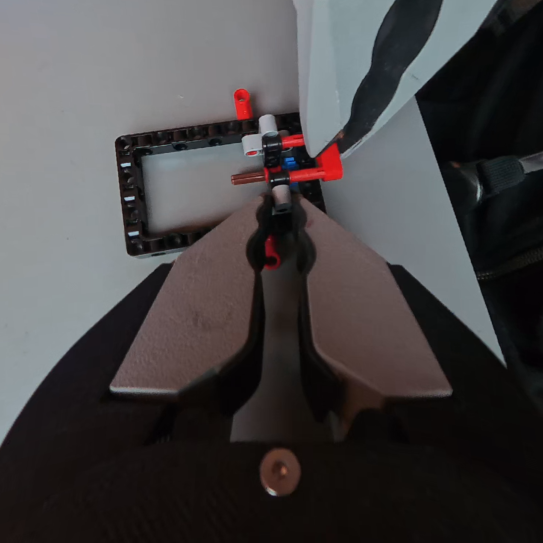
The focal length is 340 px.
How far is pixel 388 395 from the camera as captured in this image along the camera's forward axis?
6.6 cm

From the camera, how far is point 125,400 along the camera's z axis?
0.068 metres

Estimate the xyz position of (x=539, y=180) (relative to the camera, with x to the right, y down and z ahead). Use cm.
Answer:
(13.7, -4.8, 16.7)

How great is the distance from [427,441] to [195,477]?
0.037 metres

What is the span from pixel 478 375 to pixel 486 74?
23.6cm

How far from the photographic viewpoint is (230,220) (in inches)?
4.44

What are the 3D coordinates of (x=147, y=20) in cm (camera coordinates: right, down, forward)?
(-6.7, -13.6, 17.2)

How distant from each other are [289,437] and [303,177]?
0.349ft

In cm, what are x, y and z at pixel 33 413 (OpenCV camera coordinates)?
(-4.2, 2.4, 6.6)

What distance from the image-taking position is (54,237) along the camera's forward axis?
155 mm

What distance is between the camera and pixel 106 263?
15.4 cm

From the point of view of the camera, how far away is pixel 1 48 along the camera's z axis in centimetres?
16.5

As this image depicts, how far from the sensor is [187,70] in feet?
0.556

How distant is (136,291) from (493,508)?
8.0 centimetres

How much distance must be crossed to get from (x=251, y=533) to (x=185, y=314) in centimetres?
4.5

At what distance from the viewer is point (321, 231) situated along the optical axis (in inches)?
4.22

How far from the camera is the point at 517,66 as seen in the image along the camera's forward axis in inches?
7.21
